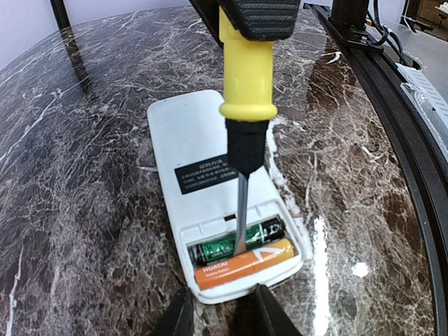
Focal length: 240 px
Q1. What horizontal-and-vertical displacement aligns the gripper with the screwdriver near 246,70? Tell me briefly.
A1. Jog 0.6 cm right and 8.6 cm up.

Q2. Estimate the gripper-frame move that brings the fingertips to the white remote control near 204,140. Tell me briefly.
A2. Looks like 1.1 cm left, 4.7 cm up and 6.6 cm forward.

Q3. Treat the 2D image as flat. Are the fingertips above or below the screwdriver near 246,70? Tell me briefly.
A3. The fingertips appear below the screwdriver near 246,70 in the 2D image.

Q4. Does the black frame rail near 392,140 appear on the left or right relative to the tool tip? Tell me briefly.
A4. Confirmed: right.

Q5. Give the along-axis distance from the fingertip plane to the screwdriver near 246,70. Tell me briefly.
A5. Approx. 1.0 cm.

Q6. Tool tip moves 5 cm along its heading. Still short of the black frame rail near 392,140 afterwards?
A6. Yes

